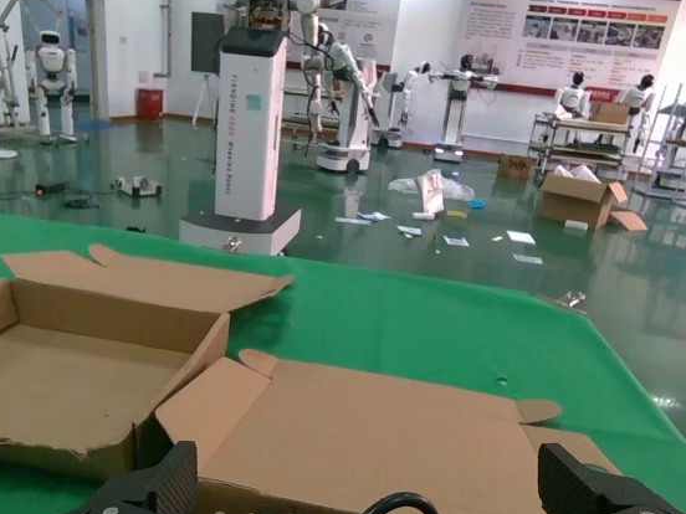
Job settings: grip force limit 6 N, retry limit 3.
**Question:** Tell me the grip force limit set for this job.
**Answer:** The grip force limit is 6 N.

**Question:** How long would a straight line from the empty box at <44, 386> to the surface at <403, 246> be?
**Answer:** 3.09 metres.

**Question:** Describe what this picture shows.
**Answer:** Open cardboard boxes lie on a green-covered surface in front of a robotics lab with several white robots, wall posters and litter on a shiny floor.

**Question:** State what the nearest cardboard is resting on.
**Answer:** It is resting on a bright green covering.

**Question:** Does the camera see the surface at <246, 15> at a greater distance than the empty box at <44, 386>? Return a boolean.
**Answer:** True

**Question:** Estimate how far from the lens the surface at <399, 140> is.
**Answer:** 6.75 metres.

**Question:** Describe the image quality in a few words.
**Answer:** Well lit but slightly soft and grainy.

